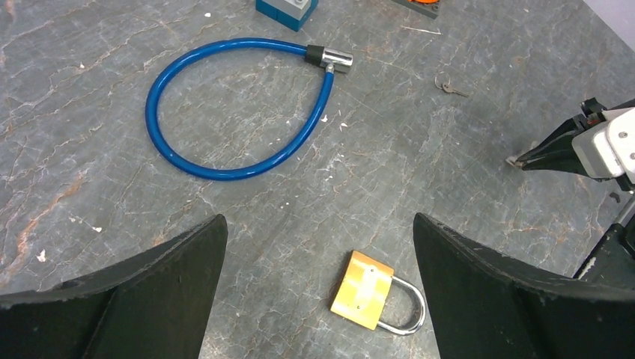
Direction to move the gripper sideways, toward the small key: right.
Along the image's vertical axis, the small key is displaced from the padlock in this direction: up.
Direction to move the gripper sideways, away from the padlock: left.
